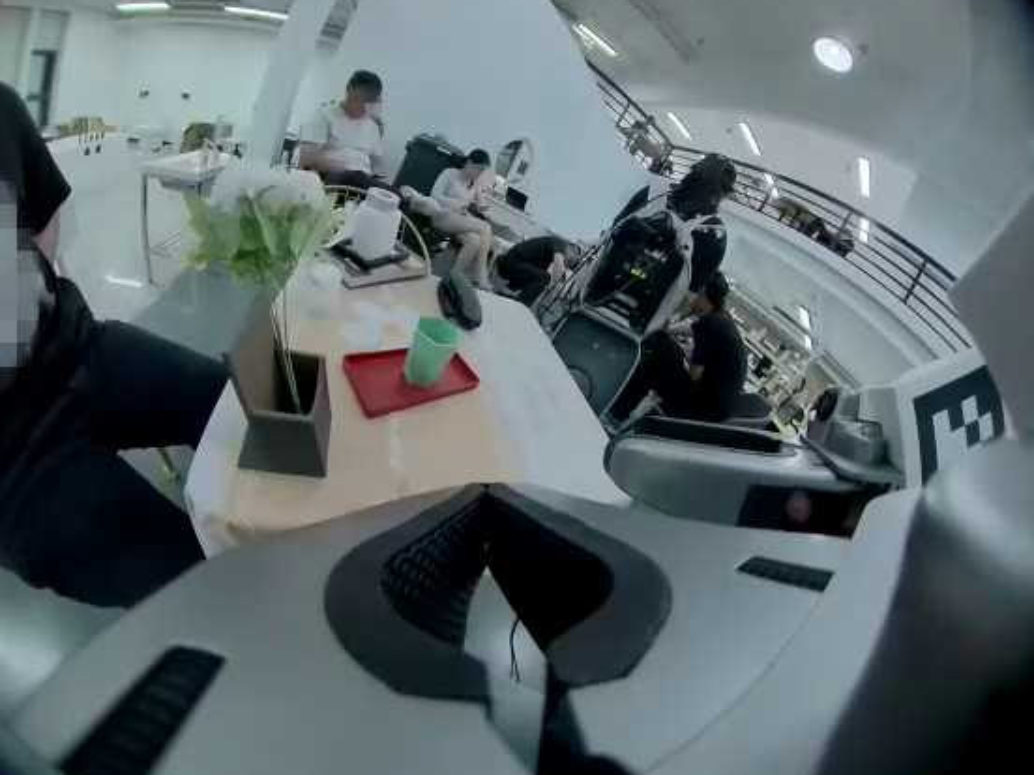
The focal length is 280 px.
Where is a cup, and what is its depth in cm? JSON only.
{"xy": [433, 350], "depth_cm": 37.2}
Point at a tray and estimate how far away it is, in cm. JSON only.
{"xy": [388, 386], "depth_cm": 38.3}
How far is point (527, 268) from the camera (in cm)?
243.6
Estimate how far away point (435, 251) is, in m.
2.862
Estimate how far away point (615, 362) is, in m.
1.019
